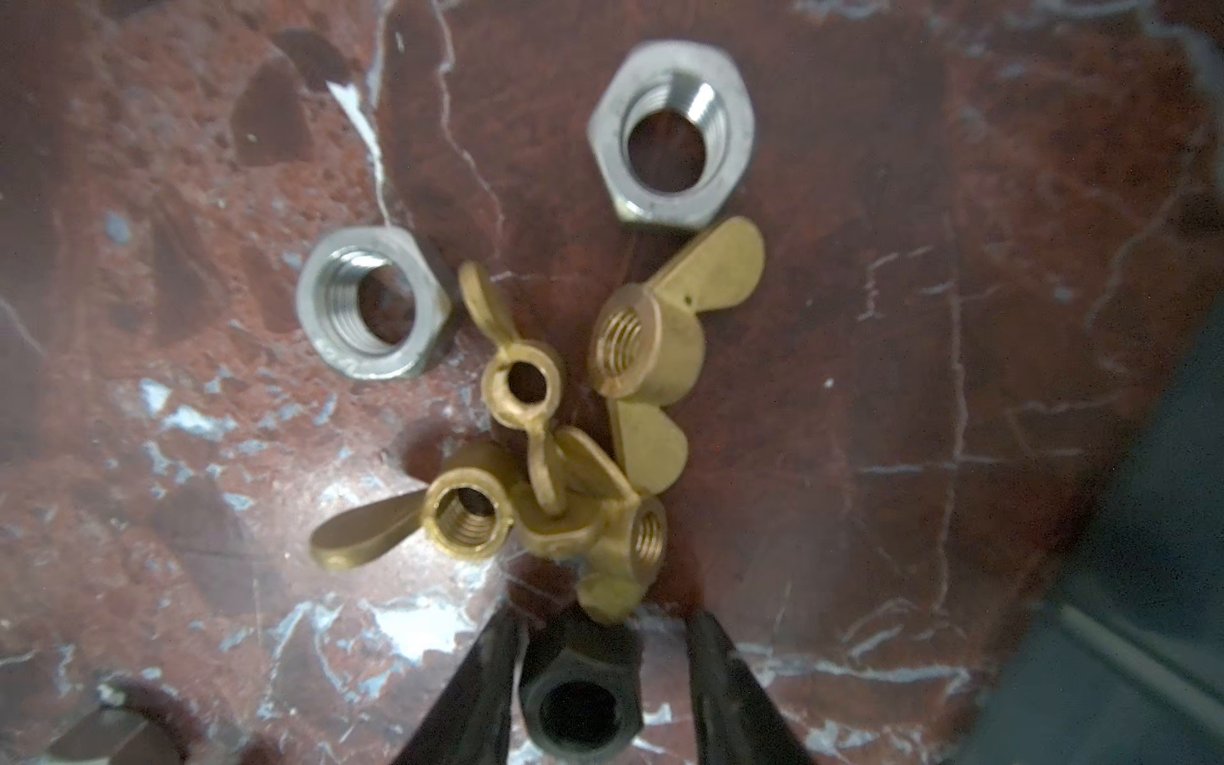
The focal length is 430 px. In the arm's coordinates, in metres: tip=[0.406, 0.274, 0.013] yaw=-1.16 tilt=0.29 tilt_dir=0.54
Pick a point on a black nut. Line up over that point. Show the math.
Black nut: at (582, 702)
Going straight down, the gripper lands at: (591, 633)
Offset right in the picture ≈ -0.001 m
Offset up in the picture ≈ -0.010 m
Picture right, in the arm's axes = (cos(yaw), sin(yaw)) = (cos(-1.16), sin(-1.16)) = (0.399, -0.917)
Picture up, in the arm's axes = (-sin(yaw), cos(yaw)) = (0.917, 0.399)
Move = offset right · picture right + offset up · picture up = -0.001 · (0.399, -0.917) + (-0.010) · (0.917, 0.399) = (-0.010, -0.003) m
Goal = tip + move = (0.406, 0.274) + (-0.010, -0.003) = (0.396, 0.271) m
Length of the move = √((-0.010)² + (-0.003)²) = 0.010 m
Lined up already (within 0.02 m)? 0.010 < 0.02, so yes
